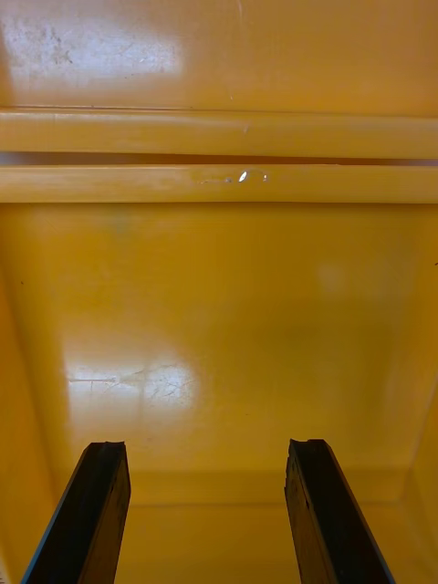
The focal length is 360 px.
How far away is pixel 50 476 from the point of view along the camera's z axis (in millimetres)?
281

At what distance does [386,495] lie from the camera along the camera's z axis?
303 mm

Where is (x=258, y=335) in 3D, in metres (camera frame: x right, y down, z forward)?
(0.033, 0.035, 0.242)

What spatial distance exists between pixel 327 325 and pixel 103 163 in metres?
0.173

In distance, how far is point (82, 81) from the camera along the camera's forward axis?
0.185 metres

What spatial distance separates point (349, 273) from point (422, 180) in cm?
9.0

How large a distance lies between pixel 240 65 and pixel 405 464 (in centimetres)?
31.7

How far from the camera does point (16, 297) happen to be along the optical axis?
22.9 centimetres

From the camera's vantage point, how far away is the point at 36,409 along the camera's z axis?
26.1cm

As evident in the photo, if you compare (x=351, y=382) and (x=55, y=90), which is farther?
(x=351, y=382)

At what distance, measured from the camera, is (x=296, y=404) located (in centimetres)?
26.5

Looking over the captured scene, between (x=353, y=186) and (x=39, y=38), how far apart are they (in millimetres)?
169

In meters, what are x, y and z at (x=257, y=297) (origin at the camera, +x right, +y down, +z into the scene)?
(0.031, 0.009, 0.232)

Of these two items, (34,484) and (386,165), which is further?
(34,484)

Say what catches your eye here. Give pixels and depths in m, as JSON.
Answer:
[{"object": "bare bin floor", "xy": [220, 319], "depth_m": 0.237}]

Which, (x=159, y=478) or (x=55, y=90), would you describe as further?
(x=159, y=478)

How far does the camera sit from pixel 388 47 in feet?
0.596

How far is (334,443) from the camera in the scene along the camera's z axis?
280 millimetres
